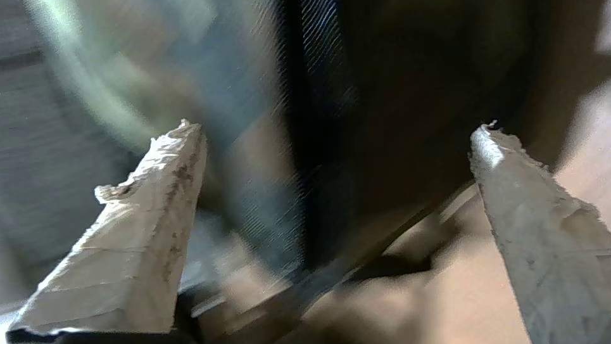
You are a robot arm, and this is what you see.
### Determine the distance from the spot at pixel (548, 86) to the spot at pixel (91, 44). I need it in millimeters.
~272mm

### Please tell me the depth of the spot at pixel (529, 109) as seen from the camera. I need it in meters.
~0.236m

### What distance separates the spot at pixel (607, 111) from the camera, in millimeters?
~210mm

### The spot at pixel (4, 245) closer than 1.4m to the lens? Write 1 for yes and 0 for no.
1

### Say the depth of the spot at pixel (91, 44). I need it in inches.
~9.8in

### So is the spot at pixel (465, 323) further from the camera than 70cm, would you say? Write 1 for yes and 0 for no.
0

